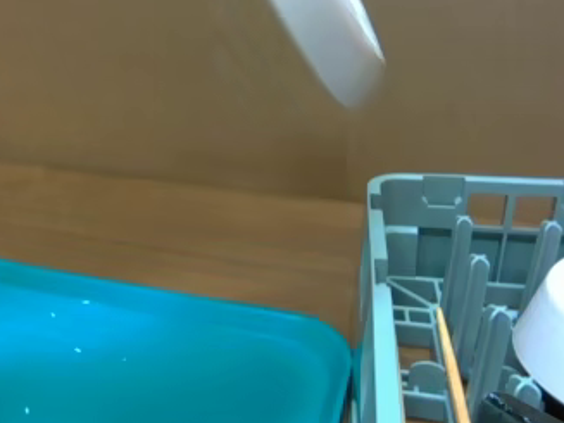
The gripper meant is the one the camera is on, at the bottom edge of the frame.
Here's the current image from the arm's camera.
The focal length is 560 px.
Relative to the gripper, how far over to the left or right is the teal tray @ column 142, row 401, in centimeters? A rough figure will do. Probably 4 cm left.
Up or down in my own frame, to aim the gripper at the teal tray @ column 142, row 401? In the gripper frame, pointing straight at the teal tray @ column 142, row 401 requires the gripper to move down.
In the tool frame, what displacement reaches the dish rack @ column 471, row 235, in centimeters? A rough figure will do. Shift 20 cm right, 12 cm down and 30 cm forward.
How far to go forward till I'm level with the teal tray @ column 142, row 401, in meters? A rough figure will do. 0.20 m ahead.
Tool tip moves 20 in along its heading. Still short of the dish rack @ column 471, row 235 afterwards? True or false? false
